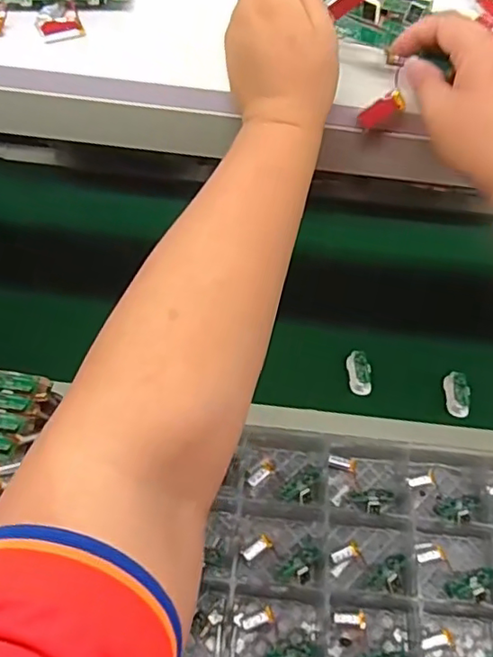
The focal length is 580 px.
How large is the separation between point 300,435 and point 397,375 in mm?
209

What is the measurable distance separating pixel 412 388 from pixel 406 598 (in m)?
0.281

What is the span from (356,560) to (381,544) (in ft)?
0.107

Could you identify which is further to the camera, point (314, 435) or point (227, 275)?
point (314, 435)

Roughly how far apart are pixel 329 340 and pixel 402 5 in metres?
0.466

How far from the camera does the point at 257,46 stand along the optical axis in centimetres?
32.7

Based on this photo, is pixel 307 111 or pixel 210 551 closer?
pixel 307 111

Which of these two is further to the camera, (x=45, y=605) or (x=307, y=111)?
(x=307, y=111)

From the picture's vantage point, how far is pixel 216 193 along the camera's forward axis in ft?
1.044

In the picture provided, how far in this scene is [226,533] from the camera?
2.056 ft

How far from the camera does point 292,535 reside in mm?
633

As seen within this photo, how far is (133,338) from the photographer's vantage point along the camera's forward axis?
0.267m

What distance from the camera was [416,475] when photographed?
2.166 feet

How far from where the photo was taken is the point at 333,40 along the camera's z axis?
13.20 inches

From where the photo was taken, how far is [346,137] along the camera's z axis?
1.299 ft

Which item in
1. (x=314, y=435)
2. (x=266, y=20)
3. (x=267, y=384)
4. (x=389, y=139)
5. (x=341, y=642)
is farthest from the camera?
(x=267, y=384)

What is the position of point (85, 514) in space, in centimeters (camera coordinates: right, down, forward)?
(-6.0, 6.9, 22.7)

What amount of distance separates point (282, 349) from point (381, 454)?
0.695 feet

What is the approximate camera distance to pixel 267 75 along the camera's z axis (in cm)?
33.2

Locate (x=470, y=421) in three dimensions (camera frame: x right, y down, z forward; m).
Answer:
(0.297, 0.121, 0.774)

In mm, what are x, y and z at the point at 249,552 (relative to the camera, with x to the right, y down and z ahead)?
(4, 222, 607)

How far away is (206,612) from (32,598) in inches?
16.20

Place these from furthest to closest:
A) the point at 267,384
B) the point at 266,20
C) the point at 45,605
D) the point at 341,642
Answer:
the point at 267,384 > the point at 341,642 > the point at 266,20 > the point at 45,605
